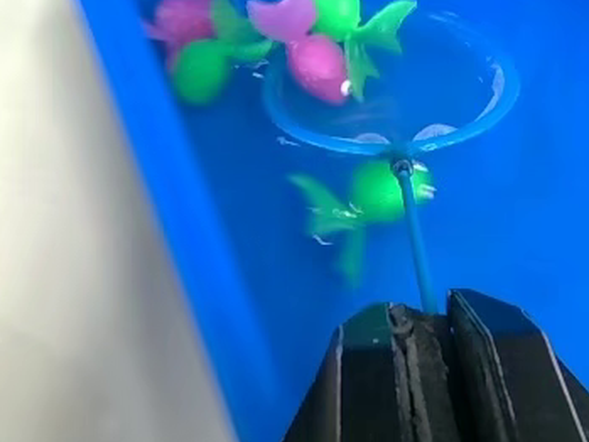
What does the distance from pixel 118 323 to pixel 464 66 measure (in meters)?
0.12

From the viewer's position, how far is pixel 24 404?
6.90 inches

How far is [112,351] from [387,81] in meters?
0.11

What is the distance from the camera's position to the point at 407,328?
0.08 meters

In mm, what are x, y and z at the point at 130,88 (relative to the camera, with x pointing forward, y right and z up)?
(143, -33, 27)

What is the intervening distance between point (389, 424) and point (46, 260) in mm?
155

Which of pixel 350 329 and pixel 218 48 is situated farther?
pixel 218 48

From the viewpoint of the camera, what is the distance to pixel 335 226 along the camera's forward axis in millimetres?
173

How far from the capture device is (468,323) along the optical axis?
0.245 ft

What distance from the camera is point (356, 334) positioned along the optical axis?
2.89 inches

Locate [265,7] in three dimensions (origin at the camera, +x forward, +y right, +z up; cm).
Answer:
(18.3, -0.7, 5.6)

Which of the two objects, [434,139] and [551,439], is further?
[434,139]

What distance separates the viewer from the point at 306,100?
19.2 cm

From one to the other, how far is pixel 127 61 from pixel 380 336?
98 millimetres

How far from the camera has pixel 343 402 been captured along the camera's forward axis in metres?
0.06

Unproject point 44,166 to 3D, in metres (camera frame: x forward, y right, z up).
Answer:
(0.208, -0.073, 0.016)

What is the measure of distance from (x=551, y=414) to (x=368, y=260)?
10.9 cm

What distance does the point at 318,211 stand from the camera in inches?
6.91

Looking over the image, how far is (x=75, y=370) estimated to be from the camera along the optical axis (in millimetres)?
179

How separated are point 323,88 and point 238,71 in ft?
0.09
